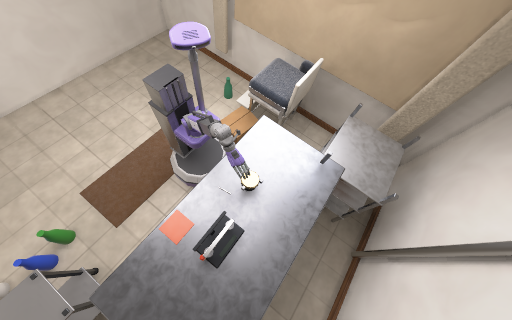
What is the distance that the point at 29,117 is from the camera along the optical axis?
2296mm

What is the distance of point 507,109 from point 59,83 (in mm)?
4504

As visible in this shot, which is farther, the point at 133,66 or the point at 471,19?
the point at 133,66

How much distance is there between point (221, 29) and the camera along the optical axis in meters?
2.447

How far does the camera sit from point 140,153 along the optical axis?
2.247m

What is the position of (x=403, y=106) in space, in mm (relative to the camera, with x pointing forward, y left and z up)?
(1839, -1357, 492)

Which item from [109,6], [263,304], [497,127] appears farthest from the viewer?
[109,6]

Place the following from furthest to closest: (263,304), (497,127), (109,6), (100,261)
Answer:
(109,6) > (100,261) > (497,127) > (263,304)

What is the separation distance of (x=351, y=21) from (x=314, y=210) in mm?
1599

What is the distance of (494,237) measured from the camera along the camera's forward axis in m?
1.026

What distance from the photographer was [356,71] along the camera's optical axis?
6.386ft

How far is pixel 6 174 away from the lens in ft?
6.541

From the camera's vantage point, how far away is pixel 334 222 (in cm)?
217.7

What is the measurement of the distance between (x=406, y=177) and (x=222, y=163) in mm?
2002

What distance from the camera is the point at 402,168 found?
2.365 meters

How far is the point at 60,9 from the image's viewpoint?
7.012ft

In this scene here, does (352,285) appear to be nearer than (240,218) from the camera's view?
No

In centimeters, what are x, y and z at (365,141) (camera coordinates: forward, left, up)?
(171.3, -93.8, 15.8)

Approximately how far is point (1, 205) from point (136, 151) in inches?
47.96

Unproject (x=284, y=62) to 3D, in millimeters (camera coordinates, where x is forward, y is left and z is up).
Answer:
(2161, -308, 1054)

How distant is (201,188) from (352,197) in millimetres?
1300

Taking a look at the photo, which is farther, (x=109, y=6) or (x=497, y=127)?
(x=109, y=6)

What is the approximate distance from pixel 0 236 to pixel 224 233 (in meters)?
2.194
